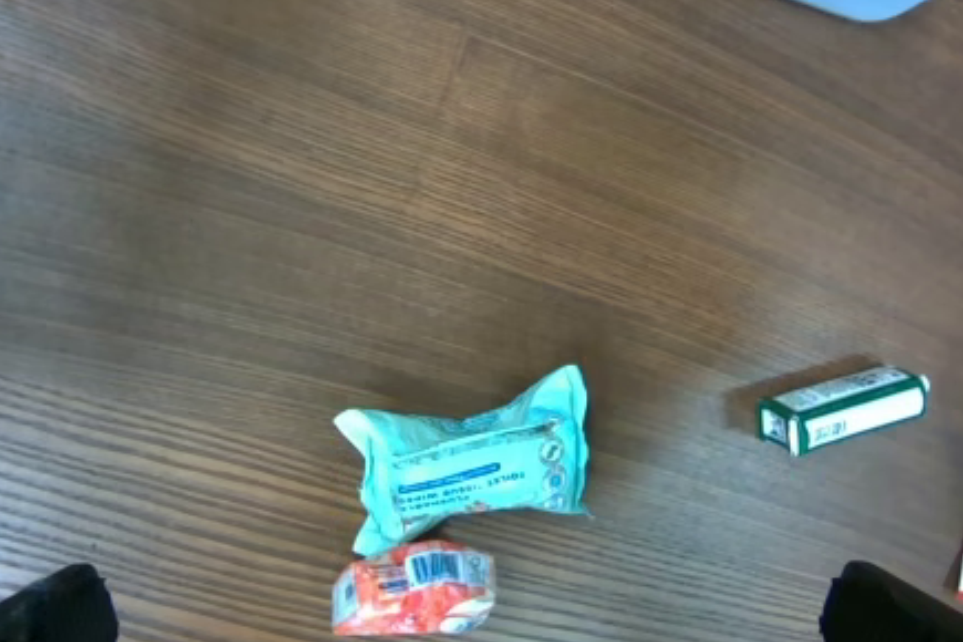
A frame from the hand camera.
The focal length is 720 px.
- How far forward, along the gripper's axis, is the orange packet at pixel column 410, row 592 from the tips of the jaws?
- 17.5 cm
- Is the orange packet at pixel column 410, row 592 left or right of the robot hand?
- Left
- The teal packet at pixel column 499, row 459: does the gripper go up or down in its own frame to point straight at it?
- Down
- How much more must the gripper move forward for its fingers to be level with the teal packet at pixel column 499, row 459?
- 20.8 cm
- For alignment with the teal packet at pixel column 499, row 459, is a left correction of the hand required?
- No
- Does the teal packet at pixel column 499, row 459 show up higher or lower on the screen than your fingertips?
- Higher
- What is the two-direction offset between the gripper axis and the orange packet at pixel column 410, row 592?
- Left by 2.9 cm / down by 17.2 cm
